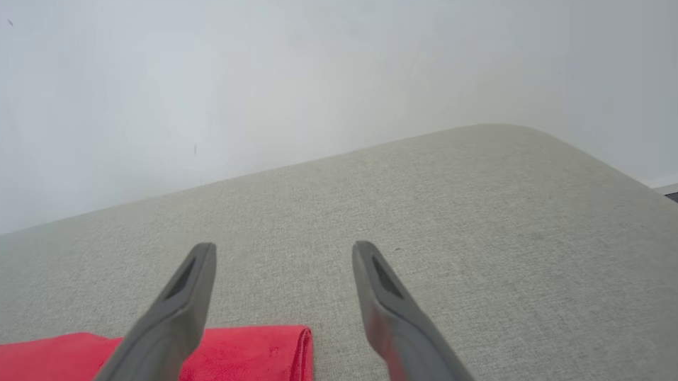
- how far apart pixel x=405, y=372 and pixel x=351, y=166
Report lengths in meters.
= 0.326
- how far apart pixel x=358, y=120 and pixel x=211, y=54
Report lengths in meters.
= 0.234
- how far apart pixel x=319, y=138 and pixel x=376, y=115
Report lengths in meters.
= 0.094
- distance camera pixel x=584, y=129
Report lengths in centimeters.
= 61.0
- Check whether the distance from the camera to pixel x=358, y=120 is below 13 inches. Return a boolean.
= False
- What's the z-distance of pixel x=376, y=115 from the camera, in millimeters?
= 557
